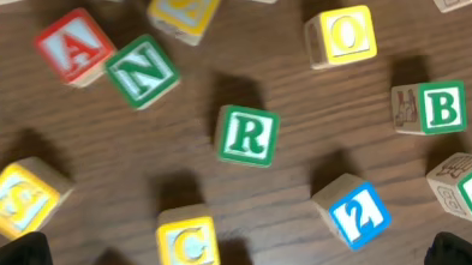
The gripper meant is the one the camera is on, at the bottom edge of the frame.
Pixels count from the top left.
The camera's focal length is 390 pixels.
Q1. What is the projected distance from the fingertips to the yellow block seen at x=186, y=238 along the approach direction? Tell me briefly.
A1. 86 millimeters along the approach axis.

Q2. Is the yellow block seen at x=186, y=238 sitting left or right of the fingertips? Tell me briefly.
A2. I'm going with left.

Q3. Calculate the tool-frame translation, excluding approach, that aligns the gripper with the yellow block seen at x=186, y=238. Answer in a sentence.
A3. It's 25 millimeters left and 75 millimeters down in the gripper's frame.

